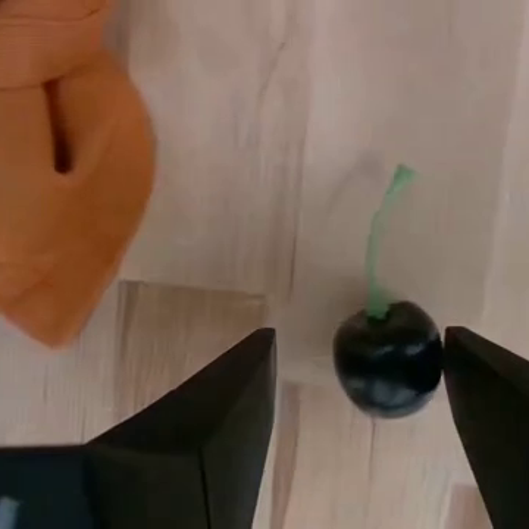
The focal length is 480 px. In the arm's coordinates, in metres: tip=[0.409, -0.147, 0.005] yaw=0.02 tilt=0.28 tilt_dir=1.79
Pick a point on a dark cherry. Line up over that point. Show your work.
Dark cherry: at (388, 347)
Where the gripper would land: (366, 345)
Error right in the image ≈ 0.004 m
Error up in the image ≈ 0.001 m
Image right, in the arm's axes = (cos(yaw), sin(yaw)) = (cos(0.02), sin(0.02)) = (1.000, 0.020)
Image up, in the arm's axes = (-sin(yaw), cos(yaw)) = (-0.020, 1.000)
Move = error right * image right + error up * image up = 0.004 * (1.000, 0.020) + 0.001 * (-0.020, 1.000) = (0.004, 0.001) m
Target = tip + move = (0.409, -0.147) + (0.004, 0.001) = (0.413, -0.146) m
Distance to move = sqrt(0.004^2 + 0.001^2) = 0.004 m
Already lined up (within 0.02 m)? 0.004 < 0.02, so yes
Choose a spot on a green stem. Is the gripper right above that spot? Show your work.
Green stem: at (378, 300)
Where the gripper would land: (366, 345)
Error right in the image ≈ 0.003 m
Error up in the image ≈ 0.009 m
Image right, in the arm's axes = (cos(yaw), sin(yaw)) = (cos(0.02), sin(0.02)) = (1.000, 0.020)
Image up, in the arm's axes = (-sin(yaw), cos(yaw)) = (-0.020, 1.000)
Move = error right * image right + error up * image up = 0.003 * (1.000, 0.020) + 0.009 * (-0.020, 1.000) = (0.003, 0.009) m
Target = tip + move = (0.409, -0.147) + (0.003, 0.009) = (0.412, -0.138) m
Distance to move = sqrt(0.003^2 + 0.009^2) = 0.009 m
Lined up (within 0.02 m)? 0.009 < 0.02, so yes
